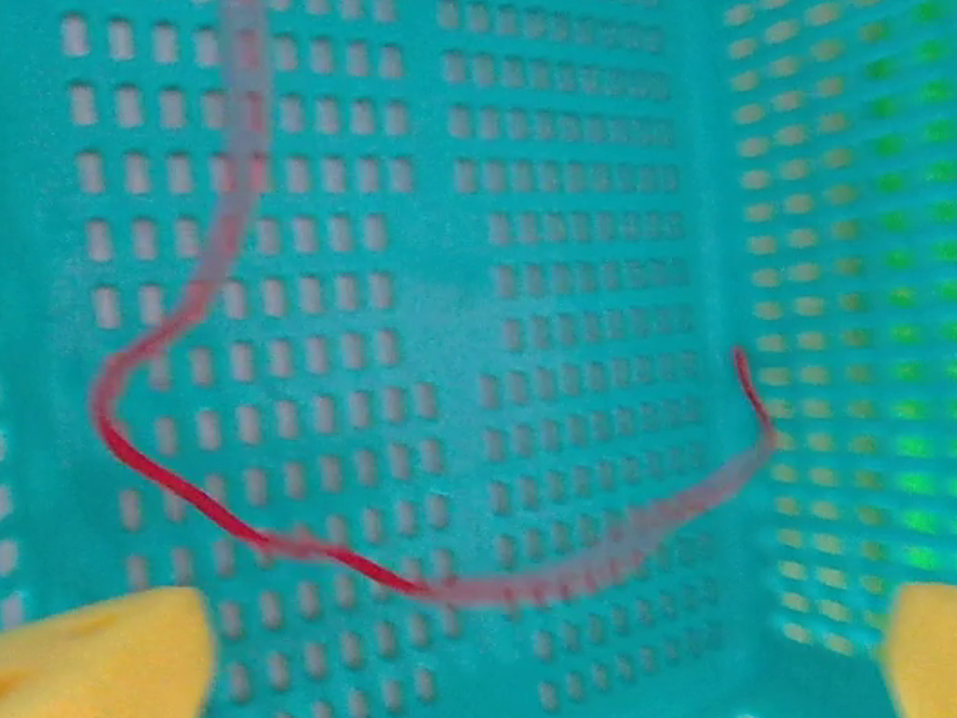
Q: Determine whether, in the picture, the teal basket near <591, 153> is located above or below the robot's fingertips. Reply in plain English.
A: The teal basket near <591, 153> appears above the robot's fingertips in the picture.
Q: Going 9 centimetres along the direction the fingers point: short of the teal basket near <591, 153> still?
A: Yep.
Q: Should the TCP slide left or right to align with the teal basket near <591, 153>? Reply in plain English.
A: To center on the teal basket near <591, 153>, the arm must translate right.
